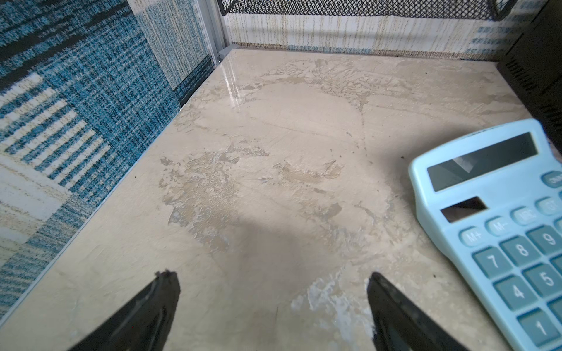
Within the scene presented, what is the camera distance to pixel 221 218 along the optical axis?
194 mm

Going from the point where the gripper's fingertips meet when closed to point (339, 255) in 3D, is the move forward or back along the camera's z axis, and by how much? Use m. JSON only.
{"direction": "forward", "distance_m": 0.066}

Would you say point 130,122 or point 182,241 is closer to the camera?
point 182,241

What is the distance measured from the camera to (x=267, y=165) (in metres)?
0.22

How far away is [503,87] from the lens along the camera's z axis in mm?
253

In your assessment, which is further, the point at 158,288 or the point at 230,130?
the point at 230,130

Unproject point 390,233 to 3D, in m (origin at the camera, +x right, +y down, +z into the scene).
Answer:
(0.098, 0.049, 0.166)

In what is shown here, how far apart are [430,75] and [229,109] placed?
299mm

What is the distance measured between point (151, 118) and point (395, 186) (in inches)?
14.49

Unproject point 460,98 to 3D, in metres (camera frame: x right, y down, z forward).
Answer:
(0.238, -0.087, 0.249)

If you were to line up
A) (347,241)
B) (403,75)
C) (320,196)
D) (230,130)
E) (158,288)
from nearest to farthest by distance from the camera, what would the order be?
(158,288) → (347,241) → (320,196) → (230,130) → (403,75)

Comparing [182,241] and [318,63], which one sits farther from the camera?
[318,63]

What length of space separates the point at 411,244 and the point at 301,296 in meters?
0.10

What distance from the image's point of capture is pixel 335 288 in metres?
0.15

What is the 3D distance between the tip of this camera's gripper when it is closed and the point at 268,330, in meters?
0.07

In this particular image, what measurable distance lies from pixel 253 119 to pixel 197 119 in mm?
86

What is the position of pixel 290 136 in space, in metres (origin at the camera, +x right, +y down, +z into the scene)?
(0.020, -0.041, 0.247)

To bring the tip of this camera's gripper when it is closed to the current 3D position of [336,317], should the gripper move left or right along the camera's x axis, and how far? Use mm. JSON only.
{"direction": "right", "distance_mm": 44}

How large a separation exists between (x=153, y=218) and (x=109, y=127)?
0.16 metres

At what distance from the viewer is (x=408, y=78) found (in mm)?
287

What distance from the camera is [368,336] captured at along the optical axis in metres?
0.13

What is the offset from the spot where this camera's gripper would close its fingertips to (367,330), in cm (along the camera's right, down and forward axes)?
(6.3, 5.0, 3.7)

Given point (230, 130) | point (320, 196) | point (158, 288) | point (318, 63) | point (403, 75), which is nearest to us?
point (158, 288)

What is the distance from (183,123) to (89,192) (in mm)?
151

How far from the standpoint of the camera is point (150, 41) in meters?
0.31

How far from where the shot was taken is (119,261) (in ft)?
0.60

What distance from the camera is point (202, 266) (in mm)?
169
